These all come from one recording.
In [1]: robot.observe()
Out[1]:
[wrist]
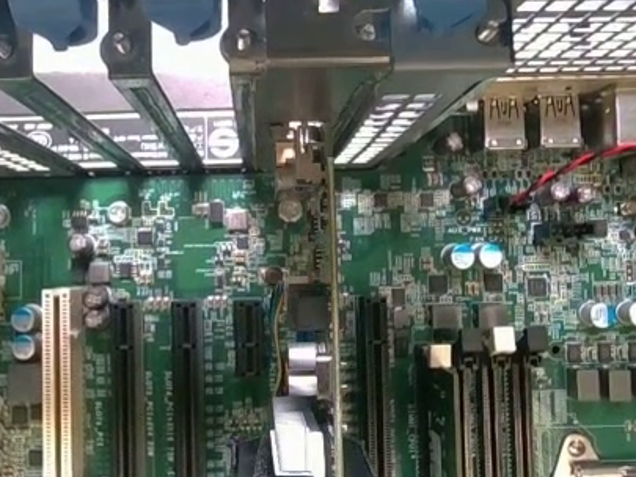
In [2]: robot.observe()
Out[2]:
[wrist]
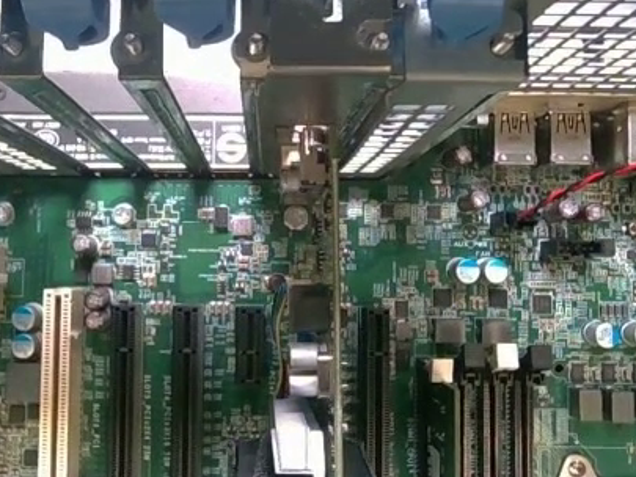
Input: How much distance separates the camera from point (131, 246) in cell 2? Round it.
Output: Depth: 0.21 m.
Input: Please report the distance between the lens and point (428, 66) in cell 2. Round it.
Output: Approximately 0.11 m.
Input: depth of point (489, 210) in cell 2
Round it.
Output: Maybe 0.22 m.
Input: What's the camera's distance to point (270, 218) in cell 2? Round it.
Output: It's about 0.21 m away.
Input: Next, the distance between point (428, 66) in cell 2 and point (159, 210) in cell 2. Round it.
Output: Straight line: 0.13 m.
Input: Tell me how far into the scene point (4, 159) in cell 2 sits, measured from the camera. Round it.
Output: I'd say 0.17 m.
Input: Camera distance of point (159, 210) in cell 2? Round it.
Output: It's 0.21 m away.
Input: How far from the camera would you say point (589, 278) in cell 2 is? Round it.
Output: It's 0.22 m away.
